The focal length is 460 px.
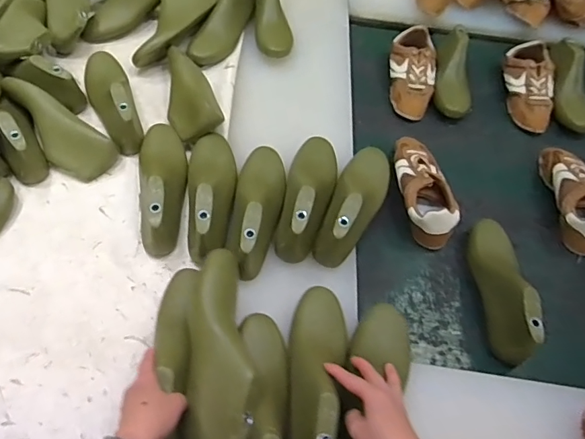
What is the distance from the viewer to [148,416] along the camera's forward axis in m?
0.433

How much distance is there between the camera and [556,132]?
1.075 meters

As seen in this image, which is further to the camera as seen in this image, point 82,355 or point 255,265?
point 255,265

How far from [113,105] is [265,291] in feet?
1.314

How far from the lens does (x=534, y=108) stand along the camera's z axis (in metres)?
1.060

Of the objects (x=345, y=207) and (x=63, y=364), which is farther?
(x=345, y=207)

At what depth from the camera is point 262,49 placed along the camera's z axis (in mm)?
966

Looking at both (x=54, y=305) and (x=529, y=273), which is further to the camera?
(x=529, y=273)

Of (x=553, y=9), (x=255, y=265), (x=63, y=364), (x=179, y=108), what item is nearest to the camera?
(x=63, y=364)

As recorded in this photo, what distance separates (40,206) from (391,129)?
2.324 feet

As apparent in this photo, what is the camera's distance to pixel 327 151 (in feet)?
2.665

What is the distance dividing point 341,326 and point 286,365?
99 mm

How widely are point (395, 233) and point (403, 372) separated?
0.274 m

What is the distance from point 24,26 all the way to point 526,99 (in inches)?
40.48

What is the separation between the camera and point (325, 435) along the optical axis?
1.700ft

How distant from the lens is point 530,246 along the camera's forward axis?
92.8 cm

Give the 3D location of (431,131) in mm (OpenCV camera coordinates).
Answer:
(281, -182, 1013)

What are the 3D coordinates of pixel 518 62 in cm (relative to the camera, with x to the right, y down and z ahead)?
(48.5, -34.3, 110.3)

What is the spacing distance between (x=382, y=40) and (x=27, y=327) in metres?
0.968

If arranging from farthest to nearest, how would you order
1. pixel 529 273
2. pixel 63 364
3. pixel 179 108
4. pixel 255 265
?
pixel 529 273 > pixel 179 108 > pixel 255 265 > pixel 63 364

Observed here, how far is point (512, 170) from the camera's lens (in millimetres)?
1004

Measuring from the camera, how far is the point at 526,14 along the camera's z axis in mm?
1181

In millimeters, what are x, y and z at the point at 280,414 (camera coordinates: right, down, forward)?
(-17, 241, 565)
